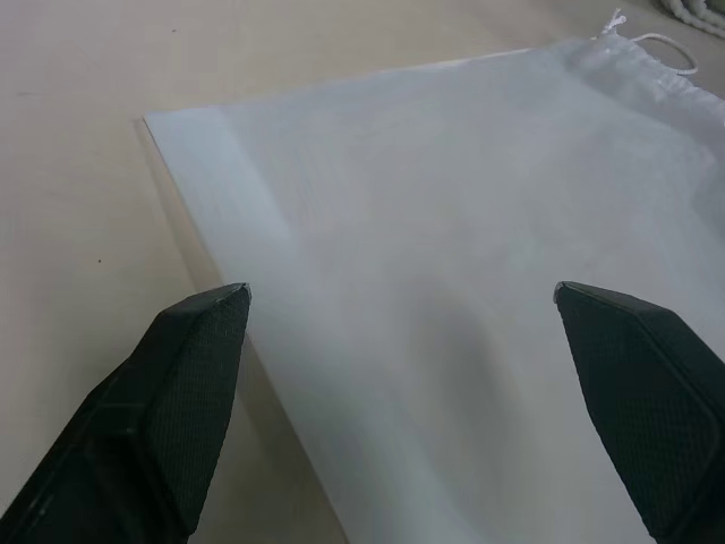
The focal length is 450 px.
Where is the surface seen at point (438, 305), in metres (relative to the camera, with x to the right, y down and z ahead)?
(0.023, 0.010, 0.133)

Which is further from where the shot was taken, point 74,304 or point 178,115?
point 178,115

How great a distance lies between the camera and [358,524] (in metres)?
0.10

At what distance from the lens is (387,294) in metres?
0.13

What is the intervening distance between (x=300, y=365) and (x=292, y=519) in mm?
35

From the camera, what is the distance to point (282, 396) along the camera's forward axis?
4.23 inches

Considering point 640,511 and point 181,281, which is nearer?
point 640,511

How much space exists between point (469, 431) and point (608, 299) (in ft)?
0.16

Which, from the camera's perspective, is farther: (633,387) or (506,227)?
(506,227)

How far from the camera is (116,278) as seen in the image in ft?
0.38

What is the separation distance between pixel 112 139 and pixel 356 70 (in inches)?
4.02

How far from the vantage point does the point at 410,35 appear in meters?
0.22

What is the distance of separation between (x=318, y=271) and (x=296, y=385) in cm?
3.5

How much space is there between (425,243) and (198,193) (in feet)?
0.23

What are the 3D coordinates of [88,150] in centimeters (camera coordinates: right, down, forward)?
(-8.4, -3.8, 13.6)

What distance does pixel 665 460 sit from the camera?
6.4 centimetres

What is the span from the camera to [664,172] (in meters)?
0.20

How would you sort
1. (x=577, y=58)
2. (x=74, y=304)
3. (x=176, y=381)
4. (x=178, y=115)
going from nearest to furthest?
(x=176, y=381), (x=74, y=304), (x=178, y=115), (x=577, y=58)

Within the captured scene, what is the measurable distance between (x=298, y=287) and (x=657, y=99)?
0.23m

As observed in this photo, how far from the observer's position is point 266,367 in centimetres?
11.1

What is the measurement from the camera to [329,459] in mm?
101

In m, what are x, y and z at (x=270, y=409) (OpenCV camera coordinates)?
(-0.022, 0.032, 0.105)

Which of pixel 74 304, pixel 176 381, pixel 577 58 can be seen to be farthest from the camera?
pixel 577 58
